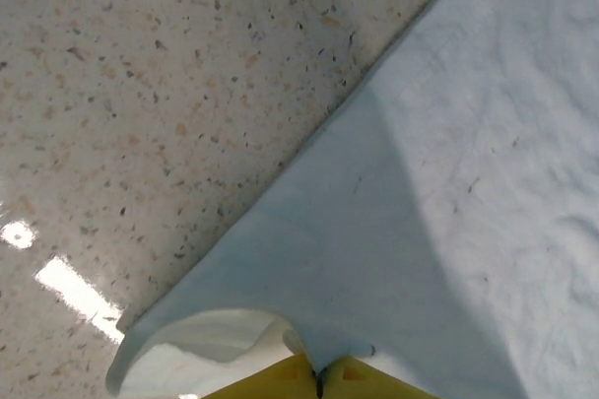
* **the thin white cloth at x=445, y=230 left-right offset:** Right: 6.6 cm.
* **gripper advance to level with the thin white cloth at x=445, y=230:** 11.8 cm.
